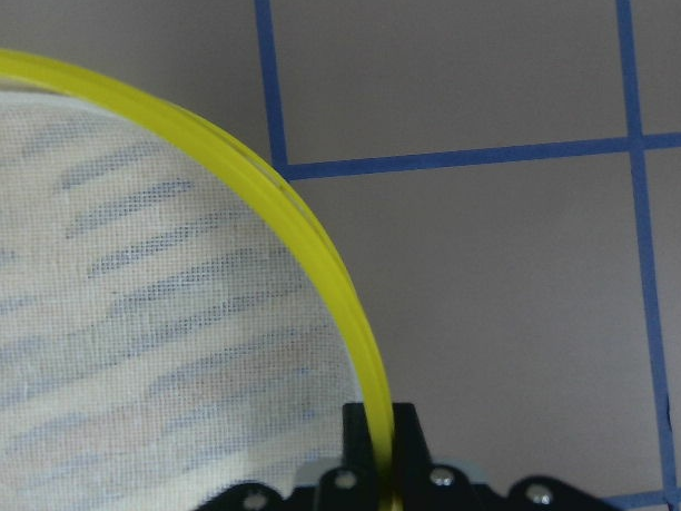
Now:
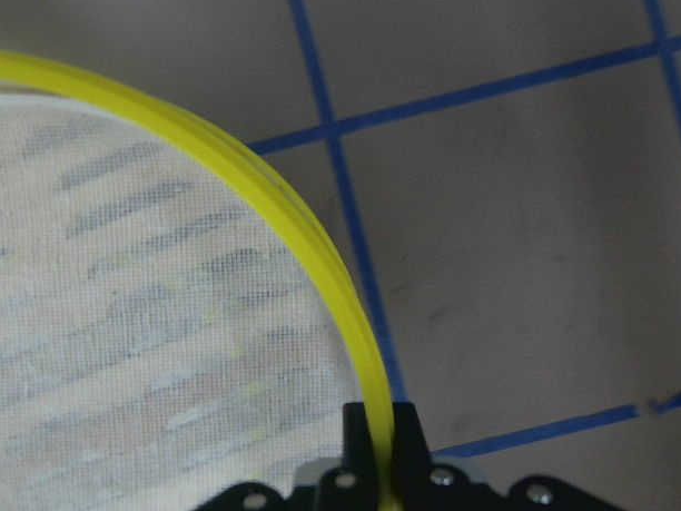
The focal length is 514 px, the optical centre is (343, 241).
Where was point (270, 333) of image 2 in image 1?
moved
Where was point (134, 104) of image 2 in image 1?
moved
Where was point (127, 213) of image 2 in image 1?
moved
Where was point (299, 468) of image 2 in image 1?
moved
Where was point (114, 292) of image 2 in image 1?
moved
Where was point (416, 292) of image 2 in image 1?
out of view
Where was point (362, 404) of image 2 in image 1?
on the gripper
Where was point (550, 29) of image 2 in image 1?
hidden
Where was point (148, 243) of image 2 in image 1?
moved
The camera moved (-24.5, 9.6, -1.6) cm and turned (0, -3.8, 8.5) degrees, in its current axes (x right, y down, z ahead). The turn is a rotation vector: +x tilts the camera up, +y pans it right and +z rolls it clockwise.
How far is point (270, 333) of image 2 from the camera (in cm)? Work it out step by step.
In image 1: it moved, so can't triangulate
Depth: about 19.5 cm
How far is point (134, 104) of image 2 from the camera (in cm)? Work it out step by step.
In image 1: it moved, so can't triangulate
Depth: about 13.1 cm
